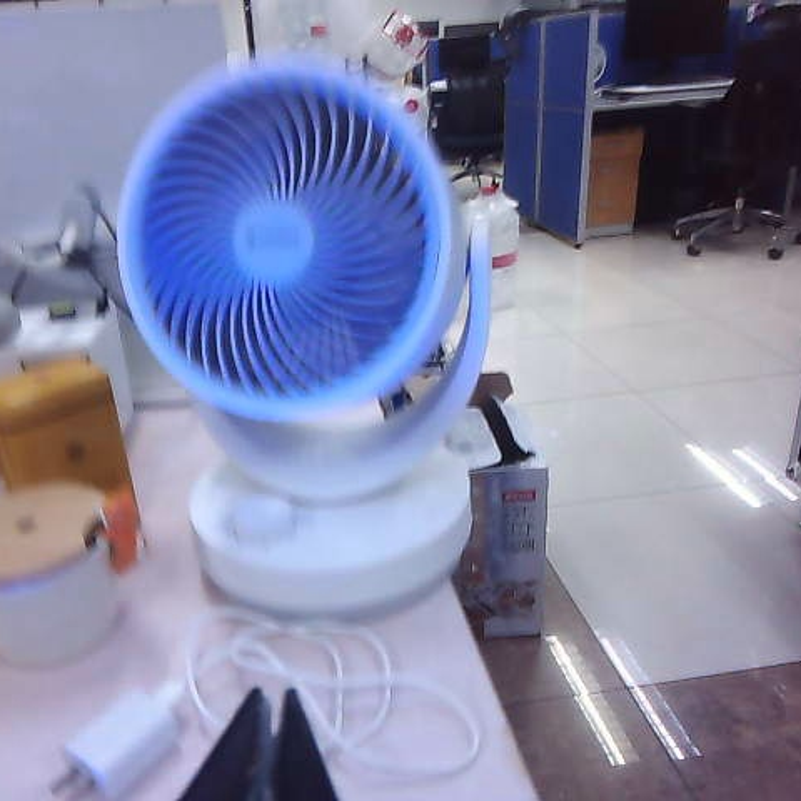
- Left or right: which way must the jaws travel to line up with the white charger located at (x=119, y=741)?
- left
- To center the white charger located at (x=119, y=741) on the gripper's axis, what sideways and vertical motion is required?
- left by 109 millimetres, down by 273 millimetres
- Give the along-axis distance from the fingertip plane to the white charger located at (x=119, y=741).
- 177 millimetres
